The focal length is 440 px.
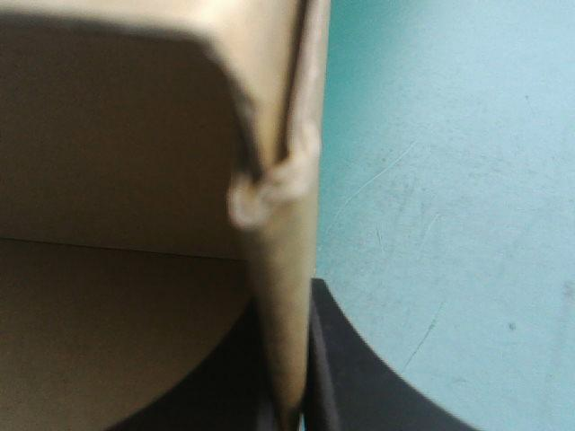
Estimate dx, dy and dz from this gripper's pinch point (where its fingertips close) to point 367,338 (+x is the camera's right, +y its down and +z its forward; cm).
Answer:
(3.8, 3.7, 9.3)

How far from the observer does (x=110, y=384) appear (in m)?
0.191

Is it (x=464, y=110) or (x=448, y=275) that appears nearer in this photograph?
(x=448, y=275)

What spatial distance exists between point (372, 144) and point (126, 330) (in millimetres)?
184

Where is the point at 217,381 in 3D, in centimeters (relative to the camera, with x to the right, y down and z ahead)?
(-1.1, 3.0, 7.2)

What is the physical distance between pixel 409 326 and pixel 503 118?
6.62 inches

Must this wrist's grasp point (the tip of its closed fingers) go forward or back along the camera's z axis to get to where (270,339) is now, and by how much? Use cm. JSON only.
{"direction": "back", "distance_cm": 3.5}

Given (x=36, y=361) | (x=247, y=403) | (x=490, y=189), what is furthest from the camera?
(x=490, y=189)

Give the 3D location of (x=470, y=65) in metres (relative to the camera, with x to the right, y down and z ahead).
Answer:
(0.139, -0.097, 0.337)

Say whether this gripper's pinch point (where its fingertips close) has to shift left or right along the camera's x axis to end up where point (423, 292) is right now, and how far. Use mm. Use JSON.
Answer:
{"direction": "right", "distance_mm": 69}

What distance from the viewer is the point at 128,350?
198 millimetres

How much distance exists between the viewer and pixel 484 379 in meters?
0.203

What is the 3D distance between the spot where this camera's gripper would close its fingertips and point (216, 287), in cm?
9.9

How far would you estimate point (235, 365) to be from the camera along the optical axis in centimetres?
7.8

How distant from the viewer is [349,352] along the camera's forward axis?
8.3cm

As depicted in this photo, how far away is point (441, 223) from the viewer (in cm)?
25.4

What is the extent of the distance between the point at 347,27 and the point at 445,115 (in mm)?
123

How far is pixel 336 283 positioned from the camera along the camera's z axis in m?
0.233

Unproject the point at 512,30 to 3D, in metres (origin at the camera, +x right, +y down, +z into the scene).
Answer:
(0.183, -0.133, 0.363)

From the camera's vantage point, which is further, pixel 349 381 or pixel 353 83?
pixel 353 83

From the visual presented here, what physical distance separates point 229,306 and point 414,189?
133mm

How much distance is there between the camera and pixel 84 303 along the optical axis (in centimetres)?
20.9

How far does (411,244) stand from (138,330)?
5.77 inches

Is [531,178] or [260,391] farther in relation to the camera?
[531,178]

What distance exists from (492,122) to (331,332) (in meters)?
0.259

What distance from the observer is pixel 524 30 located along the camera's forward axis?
0.363 metres

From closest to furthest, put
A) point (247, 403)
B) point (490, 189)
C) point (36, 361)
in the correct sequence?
1. point (247, 403)
2. point (36, 361)
3. point (490, 189)
